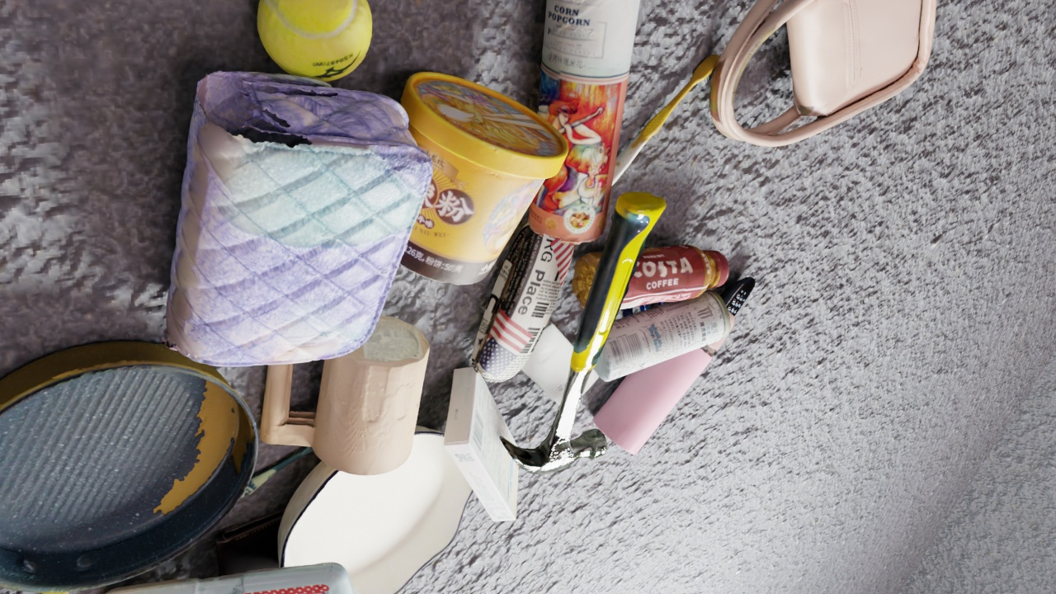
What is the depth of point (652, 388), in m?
0.84
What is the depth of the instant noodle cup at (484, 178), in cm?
53.9
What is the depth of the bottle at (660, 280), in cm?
75.9
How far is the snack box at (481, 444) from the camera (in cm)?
74.1
